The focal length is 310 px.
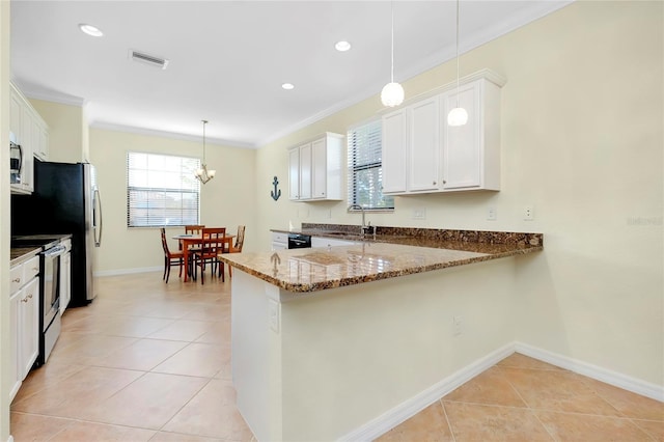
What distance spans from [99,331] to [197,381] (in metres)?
1.59

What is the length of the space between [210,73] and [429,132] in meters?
2.57

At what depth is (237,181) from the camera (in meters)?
7.01

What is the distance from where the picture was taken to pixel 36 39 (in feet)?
9.44

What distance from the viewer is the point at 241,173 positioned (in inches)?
278

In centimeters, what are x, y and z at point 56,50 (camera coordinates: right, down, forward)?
(-274, -170, 306)

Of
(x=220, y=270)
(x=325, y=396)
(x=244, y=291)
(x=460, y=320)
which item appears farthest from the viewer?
(x=220, y=270)

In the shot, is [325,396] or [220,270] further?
[220,270]

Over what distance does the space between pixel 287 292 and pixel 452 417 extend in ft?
4.16

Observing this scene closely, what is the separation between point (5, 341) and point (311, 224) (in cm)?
401

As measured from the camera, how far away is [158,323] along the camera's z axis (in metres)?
3.21

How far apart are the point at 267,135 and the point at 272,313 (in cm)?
559

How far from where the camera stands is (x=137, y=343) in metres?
2.71

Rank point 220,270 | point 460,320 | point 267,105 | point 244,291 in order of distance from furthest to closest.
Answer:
point 220,270 > point 267,105 > point 460,320 > point 244,291

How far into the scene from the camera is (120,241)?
573 cm

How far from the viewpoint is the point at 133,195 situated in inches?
232

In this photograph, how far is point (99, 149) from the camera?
5547mm

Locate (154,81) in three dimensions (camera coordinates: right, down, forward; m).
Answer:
(-2.18, -1.71, 3.78)

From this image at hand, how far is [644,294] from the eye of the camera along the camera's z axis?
1979 mm

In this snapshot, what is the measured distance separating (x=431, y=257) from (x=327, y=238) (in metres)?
2.02

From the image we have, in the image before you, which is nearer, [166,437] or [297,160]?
[166,437]

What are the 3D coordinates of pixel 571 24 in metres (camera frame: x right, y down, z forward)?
(1.76, -1.45, 2.27)
